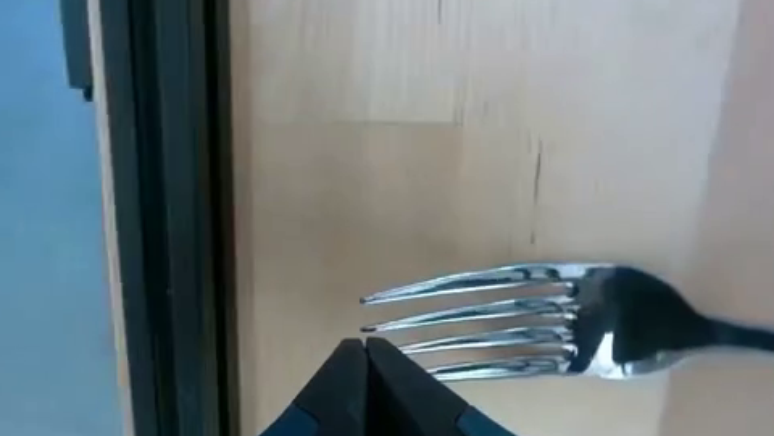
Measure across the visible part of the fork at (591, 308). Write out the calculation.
True size ≈ 2.5 cm
Edge pixels: (591, 263), (592, 374)
Size in the image = sqrt((592 - 591)^2 + (374 - 263)^2) = 111 px
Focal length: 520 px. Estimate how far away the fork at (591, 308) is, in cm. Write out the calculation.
Distance = focal length * true size / size in the image = 520 * 2.5 / 111 = 11.7 cm
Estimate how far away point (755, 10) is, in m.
0.094
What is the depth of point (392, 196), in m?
0.118
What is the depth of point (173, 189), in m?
0.111
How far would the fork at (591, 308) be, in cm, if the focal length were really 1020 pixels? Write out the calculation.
Distance = focal length * true size / size in the image = 1020 * 2.5 / 111 = 23.0 cm
